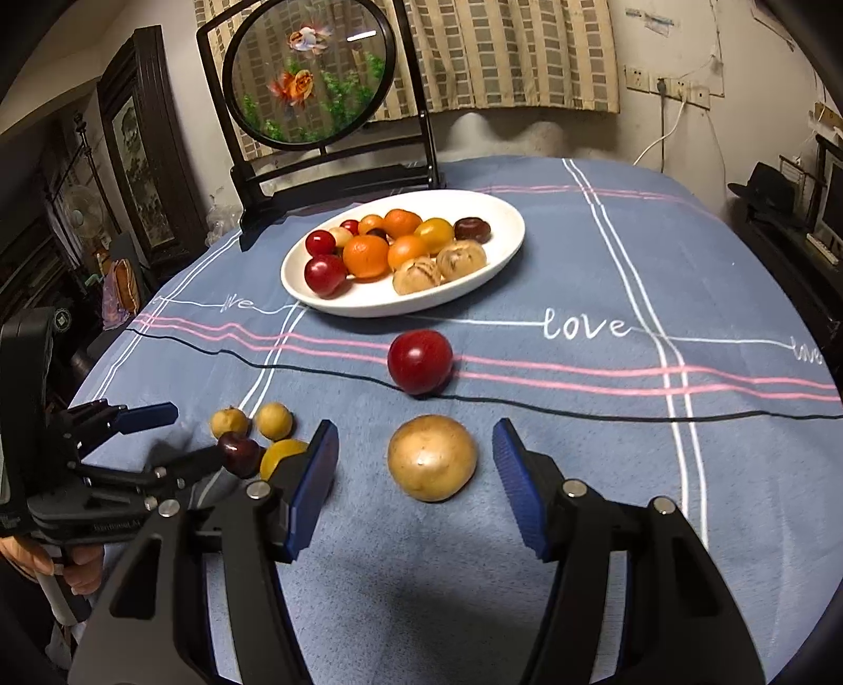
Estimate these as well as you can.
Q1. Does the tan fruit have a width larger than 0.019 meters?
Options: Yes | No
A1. Yes

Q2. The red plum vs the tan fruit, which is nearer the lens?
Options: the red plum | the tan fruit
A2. the tan fruit

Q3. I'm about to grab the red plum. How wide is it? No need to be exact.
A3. 0.04 meters.

